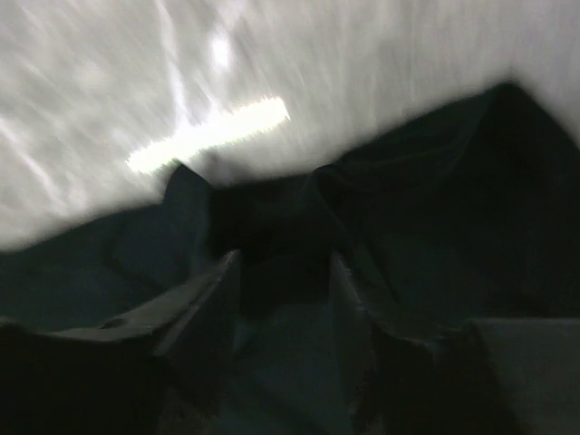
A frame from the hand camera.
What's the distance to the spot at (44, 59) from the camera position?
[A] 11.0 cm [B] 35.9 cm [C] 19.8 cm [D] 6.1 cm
C
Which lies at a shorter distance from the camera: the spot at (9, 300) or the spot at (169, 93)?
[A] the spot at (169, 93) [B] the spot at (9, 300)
A
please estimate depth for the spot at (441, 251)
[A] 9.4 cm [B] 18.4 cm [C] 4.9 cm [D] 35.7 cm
B
